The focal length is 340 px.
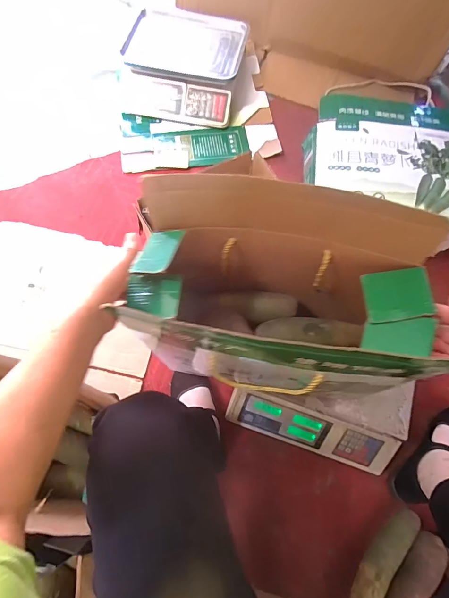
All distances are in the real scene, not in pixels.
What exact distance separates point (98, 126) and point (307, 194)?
937mm

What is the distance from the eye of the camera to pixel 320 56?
113.5 cm

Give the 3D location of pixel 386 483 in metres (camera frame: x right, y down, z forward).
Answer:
(0.331, 0.378, 0.703)

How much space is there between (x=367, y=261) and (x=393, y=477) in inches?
19.61

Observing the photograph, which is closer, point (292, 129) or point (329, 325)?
point (329, 325)

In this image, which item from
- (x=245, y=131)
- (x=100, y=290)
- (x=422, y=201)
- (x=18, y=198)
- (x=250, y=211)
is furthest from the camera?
(x=245, y=131)

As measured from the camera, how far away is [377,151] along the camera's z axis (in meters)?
0.845

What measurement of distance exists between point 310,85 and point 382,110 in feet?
1.078

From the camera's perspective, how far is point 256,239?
0.494 m

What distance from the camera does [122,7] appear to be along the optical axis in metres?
1.274

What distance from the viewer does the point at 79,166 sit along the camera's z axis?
97.8cm

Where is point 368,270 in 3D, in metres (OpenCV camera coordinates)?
(0.195, -0.038, 0.473)

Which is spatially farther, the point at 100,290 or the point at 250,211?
the point at 250,211

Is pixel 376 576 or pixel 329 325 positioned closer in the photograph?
pixel 329 325

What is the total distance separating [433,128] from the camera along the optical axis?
0.908 meters

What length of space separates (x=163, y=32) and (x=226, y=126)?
1.078ft

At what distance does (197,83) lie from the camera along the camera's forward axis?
3.285 ft

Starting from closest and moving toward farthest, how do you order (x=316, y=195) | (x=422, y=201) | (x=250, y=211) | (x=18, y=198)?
(x=316, y=195) → (x=250, y=211) → (x=422, y=201) → (x=18, y=198)

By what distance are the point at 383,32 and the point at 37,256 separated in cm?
115.0

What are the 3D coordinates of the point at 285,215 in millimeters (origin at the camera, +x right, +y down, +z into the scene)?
(77, -105, 439)

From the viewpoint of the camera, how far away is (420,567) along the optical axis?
62.0 cm

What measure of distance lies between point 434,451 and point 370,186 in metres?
0.570

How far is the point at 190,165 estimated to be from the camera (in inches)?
39.03
